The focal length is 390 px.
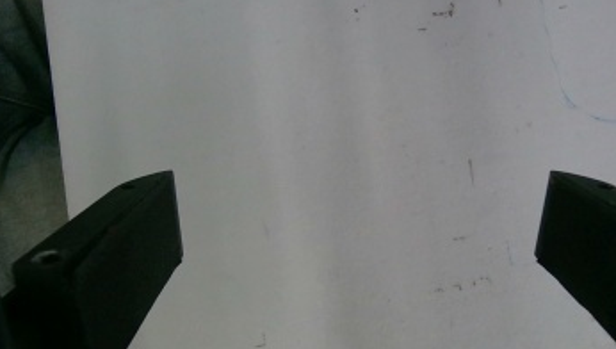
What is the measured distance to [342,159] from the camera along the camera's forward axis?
0.228 m

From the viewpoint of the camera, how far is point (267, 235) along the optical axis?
0.227 metres

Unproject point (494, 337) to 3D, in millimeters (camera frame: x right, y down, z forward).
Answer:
(107, 94, 220)

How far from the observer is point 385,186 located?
226mm

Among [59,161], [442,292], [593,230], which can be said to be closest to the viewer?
[593,230]

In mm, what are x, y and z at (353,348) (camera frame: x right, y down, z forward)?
(26, 99, 223)

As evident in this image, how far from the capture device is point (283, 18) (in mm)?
232

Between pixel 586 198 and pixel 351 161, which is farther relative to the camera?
pixel 351 161

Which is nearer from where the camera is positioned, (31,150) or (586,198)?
(586,198)

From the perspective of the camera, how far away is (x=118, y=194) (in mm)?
85

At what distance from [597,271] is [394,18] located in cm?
19.0

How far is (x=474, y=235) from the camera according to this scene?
223 millimetres

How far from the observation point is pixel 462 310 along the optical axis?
8.73 inches

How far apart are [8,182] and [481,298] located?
377mm

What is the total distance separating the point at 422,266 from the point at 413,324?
34 millimetres

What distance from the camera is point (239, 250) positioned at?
0.228m

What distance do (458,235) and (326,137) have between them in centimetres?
9.6

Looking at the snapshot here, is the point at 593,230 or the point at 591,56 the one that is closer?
the point at 593,230

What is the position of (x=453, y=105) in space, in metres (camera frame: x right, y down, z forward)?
(0.087, -0.041, 0.227)

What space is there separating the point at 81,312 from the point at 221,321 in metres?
0.176

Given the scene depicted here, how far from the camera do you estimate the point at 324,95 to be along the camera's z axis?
9.03 inches

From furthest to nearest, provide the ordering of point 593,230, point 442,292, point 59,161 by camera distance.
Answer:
point 59,161, point 442,292, point 593,230

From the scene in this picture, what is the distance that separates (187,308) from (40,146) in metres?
0.228
